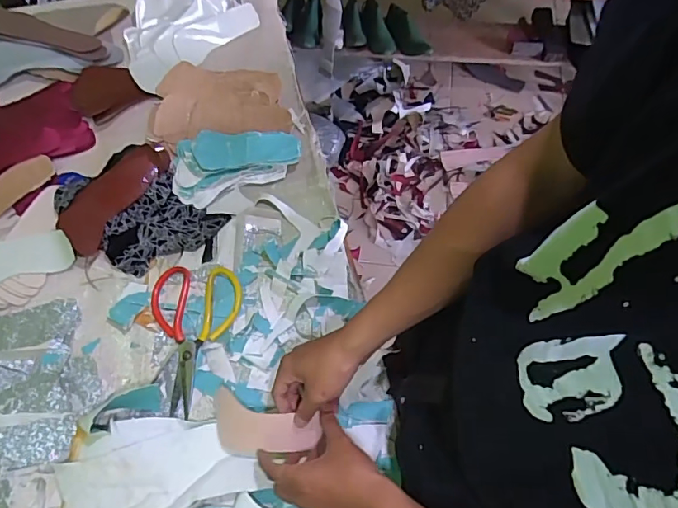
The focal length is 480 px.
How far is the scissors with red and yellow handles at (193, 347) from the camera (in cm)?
65.7
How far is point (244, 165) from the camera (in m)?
0.746
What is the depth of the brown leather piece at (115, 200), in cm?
72.5
